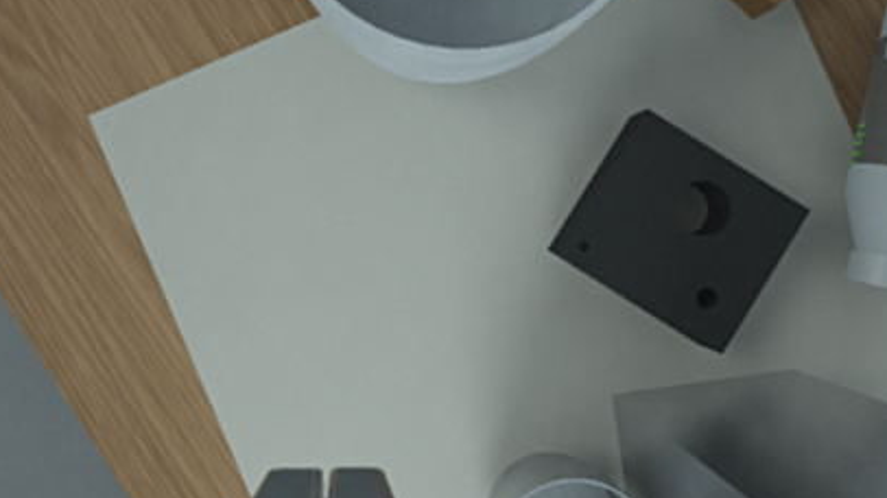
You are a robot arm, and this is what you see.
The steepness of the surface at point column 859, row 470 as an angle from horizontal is 90 degrees.
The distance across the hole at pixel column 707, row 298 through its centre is 0.4 inches.
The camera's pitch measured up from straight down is 4 degrees.
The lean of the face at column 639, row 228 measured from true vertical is 90 degrees.
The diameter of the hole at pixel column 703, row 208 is 0.9 inches.
